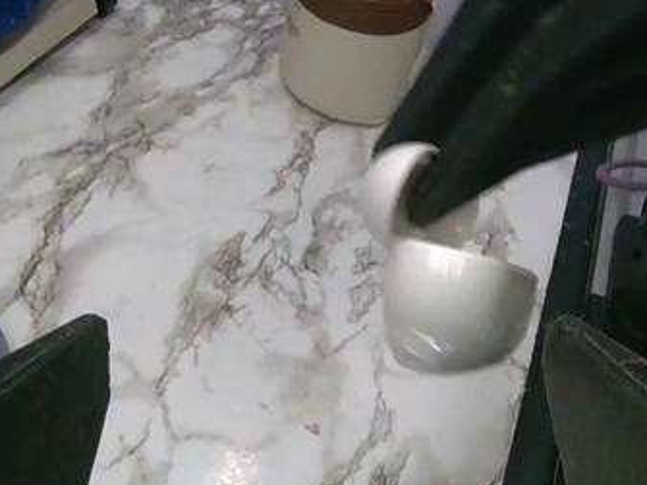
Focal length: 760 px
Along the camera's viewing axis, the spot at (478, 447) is 42.9 cm out.
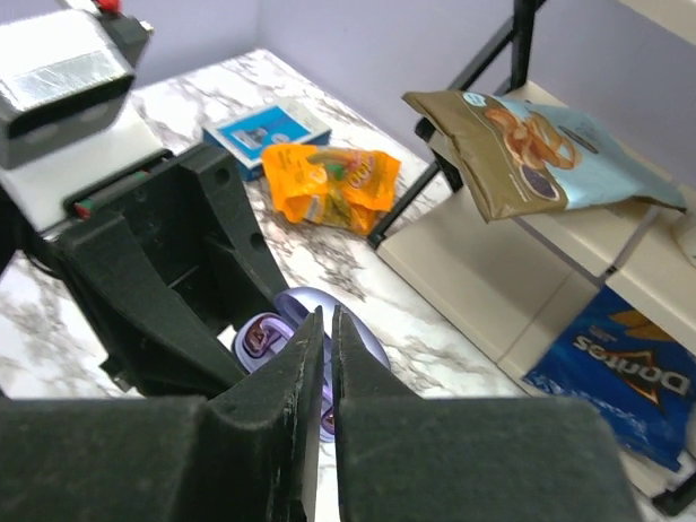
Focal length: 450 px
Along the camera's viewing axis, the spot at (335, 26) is 82.7 cm out.
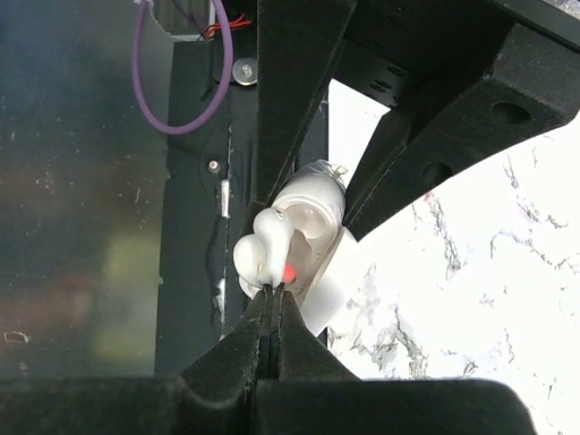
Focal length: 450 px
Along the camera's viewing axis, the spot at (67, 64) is 46.8 cm out.
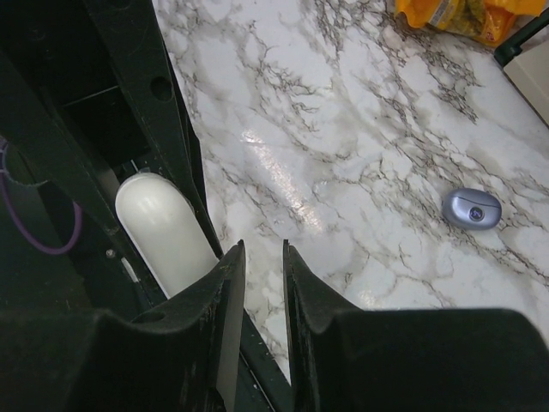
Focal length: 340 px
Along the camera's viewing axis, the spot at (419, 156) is 43.0 cm out.
